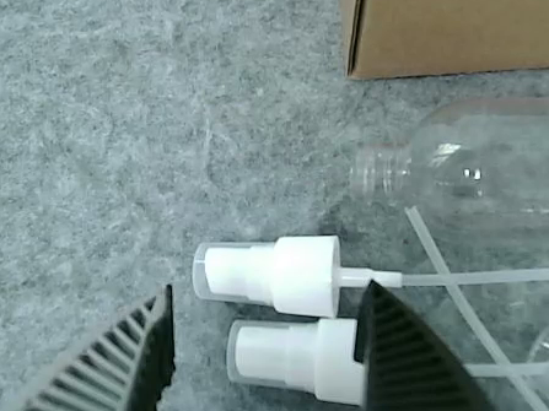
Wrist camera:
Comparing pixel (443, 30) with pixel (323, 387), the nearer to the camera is pixel (323, 387).
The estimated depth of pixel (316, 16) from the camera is 208mm.
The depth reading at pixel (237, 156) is 190mm.
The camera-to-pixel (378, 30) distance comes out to 170mm.
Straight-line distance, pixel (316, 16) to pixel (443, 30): 53mm.
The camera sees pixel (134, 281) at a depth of 177mm.
